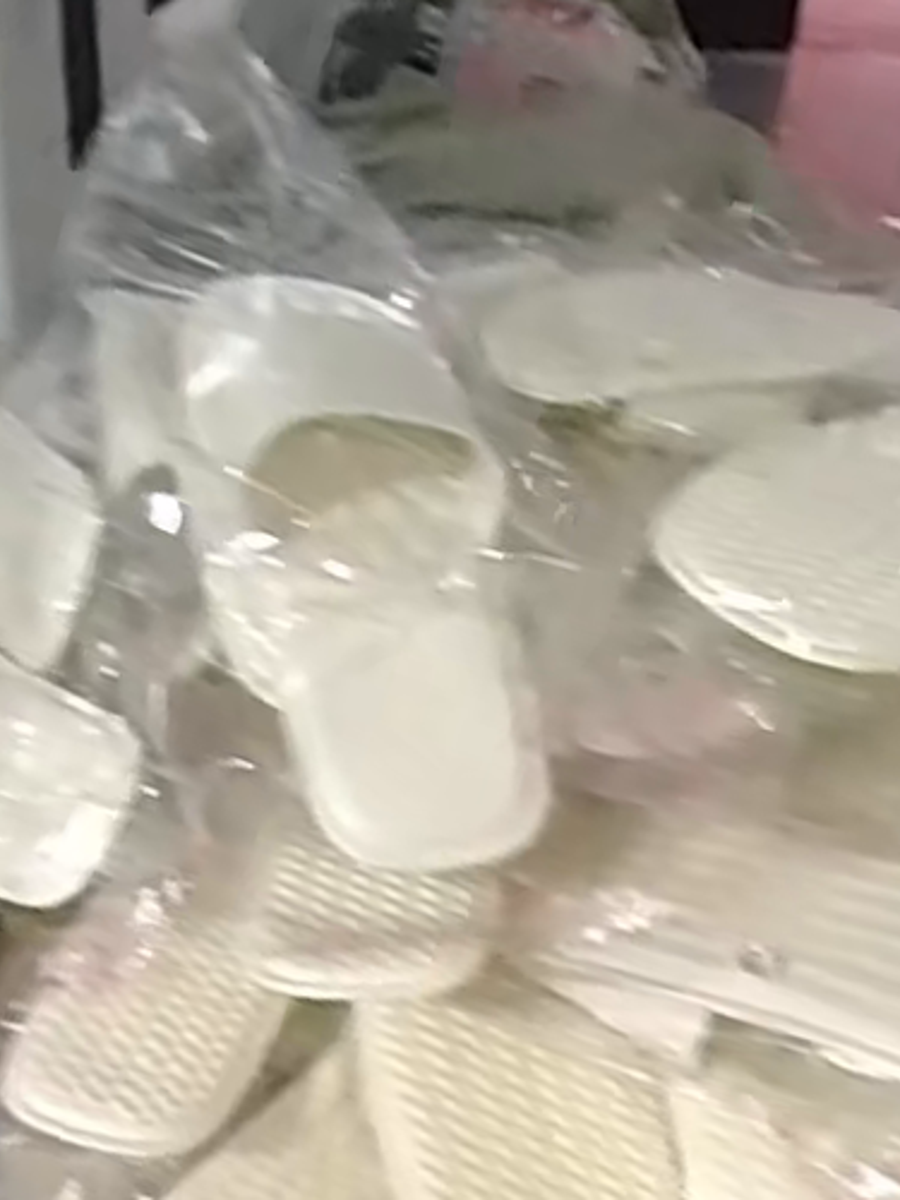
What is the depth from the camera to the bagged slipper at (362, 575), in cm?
49.5
